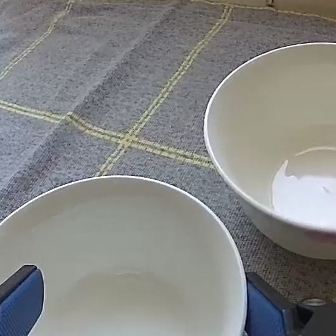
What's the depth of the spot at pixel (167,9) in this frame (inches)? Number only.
14.3

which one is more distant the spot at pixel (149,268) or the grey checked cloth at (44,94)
grey checked cloth at (44,94)

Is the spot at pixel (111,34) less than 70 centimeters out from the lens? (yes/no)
Yes.

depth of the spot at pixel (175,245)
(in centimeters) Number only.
15.7

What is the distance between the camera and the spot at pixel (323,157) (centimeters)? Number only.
22.4

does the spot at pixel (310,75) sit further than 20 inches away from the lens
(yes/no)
No.

